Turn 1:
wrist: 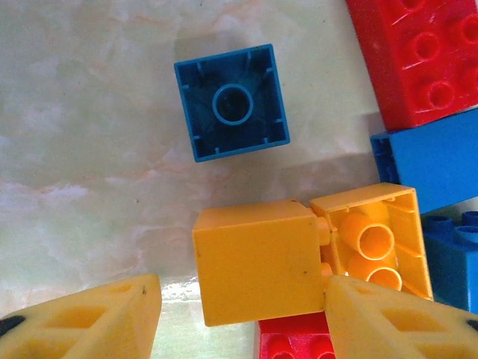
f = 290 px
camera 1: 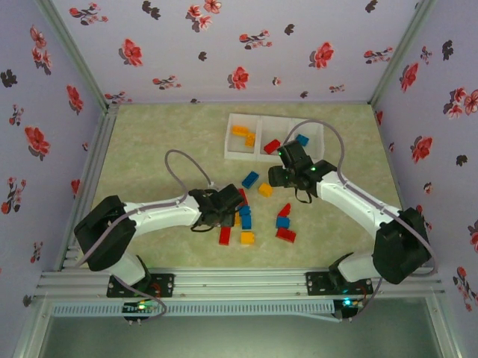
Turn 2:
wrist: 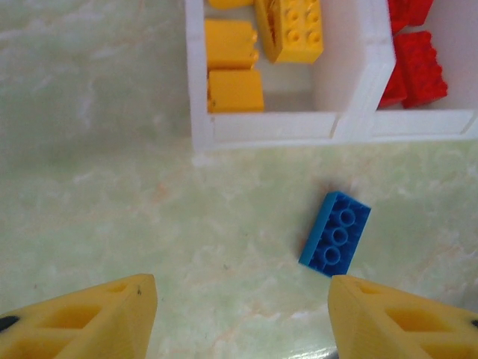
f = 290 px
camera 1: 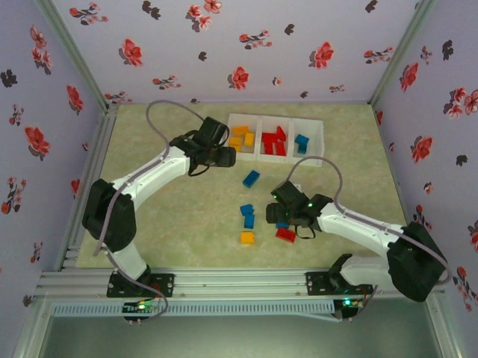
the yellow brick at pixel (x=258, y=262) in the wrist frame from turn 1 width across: 38 mm
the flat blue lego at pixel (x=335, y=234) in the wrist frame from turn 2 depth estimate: 234 mm
